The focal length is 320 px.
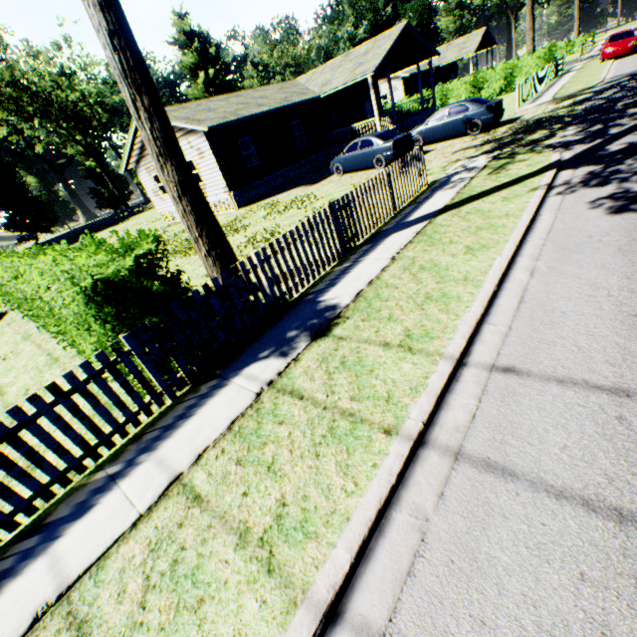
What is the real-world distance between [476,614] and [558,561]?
65cm

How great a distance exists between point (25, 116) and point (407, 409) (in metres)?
59.0

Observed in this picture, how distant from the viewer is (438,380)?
11.6ft

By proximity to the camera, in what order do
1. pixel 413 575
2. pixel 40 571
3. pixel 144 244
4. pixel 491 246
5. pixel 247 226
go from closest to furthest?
1. pixel 413 575
2. pixel 40 571
3. pixel 144 244
4. pixel 491 246
5. pixel 247 226

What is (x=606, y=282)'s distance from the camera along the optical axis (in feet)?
13.7

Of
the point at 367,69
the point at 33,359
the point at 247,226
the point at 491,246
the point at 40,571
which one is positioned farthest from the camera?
the point at 367,69

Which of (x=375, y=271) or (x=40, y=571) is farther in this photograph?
(x=375, y=271)

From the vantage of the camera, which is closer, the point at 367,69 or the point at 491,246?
the point at 491,246

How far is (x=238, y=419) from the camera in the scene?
400 cm

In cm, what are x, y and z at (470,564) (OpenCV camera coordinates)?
(106, 172, 222)

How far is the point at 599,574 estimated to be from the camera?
1.99 m

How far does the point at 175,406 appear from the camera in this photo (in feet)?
15.3

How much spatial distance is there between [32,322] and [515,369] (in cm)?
1555

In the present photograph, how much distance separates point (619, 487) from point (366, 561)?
194 cm

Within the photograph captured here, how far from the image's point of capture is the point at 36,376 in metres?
7.50

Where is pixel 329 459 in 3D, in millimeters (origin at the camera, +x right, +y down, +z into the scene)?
(112, 1384, 3129)

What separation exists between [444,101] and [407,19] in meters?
34.4

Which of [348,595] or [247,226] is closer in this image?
[348,595]

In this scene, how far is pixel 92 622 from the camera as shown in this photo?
256 cm

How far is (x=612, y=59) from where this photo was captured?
24.6m

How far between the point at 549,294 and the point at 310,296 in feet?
12.7

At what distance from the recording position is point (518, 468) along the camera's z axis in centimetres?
264

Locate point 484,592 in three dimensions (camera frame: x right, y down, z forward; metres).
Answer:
(1.09, 1.80, 2.09)
